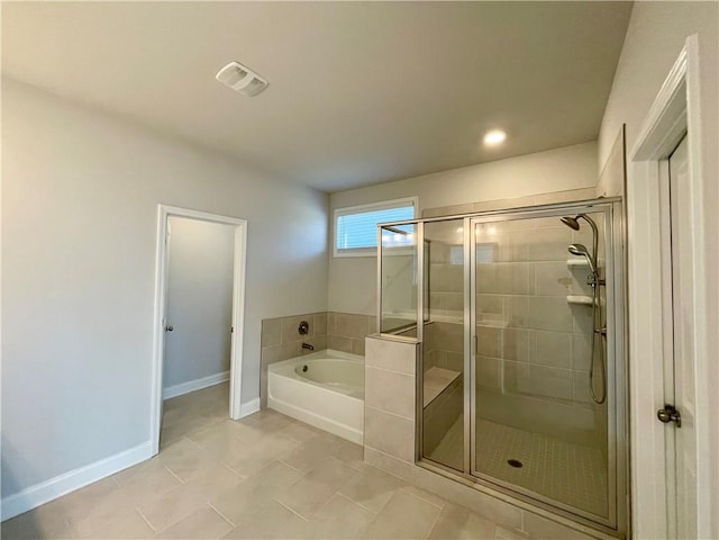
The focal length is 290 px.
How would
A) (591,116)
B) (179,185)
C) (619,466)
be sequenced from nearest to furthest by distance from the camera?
(619,466)
(591,116)
(179,185)

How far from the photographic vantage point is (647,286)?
1267 millimetres

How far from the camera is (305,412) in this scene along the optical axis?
2963mm

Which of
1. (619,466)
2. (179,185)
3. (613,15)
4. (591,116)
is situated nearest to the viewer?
(613,15)

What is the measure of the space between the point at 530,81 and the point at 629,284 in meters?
1.28

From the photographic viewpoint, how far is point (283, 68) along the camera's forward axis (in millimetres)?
1640

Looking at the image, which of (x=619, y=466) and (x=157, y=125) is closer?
(x=619, y=466)

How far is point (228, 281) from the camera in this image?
420 centimetres

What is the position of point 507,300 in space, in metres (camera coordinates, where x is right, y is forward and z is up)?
(1.25, 2.43, -0.26)

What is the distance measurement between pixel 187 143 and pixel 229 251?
1884 mm

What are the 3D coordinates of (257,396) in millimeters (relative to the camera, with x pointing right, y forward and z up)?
(-1126, 3188, -1400)

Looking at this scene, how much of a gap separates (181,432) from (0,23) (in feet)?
9.91

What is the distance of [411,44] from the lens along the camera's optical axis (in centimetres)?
146

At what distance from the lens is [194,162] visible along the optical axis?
8.68ft

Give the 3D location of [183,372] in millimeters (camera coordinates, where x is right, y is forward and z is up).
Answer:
(-2257, 3693, -1320)

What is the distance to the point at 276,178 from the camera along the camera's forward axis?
338cm

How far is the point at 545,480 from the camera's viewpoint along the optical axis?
196 centimetres

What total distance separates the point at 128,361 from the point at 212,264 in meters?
1.98

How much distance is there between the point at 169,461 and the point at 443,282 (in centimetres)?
265

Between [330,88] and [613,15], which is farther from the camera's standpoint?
[330,88]

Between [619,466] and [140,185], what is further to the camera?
[140,185]

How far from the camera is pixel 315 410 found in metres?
2.90

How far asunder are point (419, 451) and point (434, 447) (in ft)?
0.57
